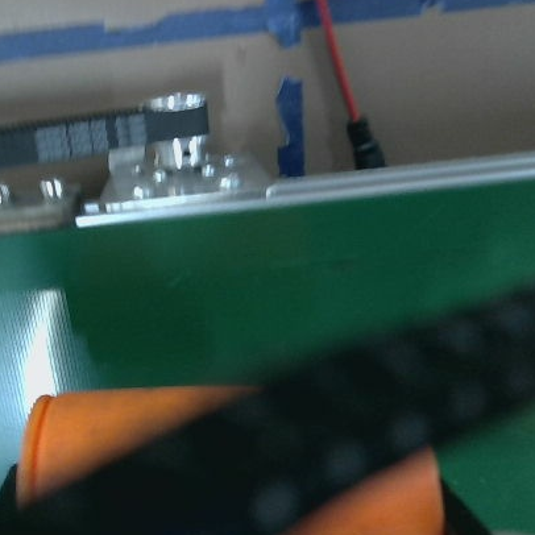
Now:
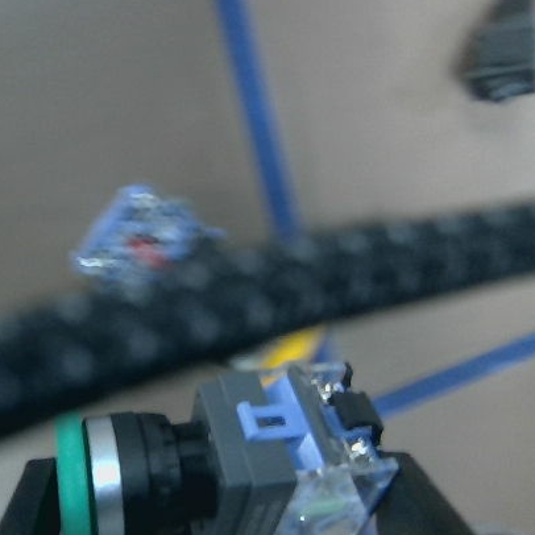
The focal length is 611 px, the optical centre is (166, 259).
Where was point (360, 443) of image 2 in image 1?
moved
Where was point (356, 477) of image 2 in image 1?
moved
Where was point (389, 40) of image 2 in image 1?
out of view
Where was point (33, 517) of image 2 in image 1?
on the gripper
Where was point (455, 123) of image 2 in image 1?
out of view
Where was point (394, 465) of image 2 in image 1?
on the gripper
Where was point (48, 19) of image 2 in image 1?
out of view
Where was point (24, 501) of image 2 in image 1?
on the gripper
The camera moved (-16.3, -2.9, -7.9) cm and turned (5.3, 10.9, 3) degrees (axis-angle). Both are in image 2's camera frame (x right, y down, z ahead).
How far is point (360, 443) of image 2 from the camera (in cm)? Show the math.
Match in image 1: it moved, so can't triangulate
Depth by eye ≈ 14.5 cm
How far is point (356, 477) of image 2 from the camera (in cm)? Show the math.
Match in image 1: it moved, so can't triangulate
Depth by eye ≈ 13.9 cm
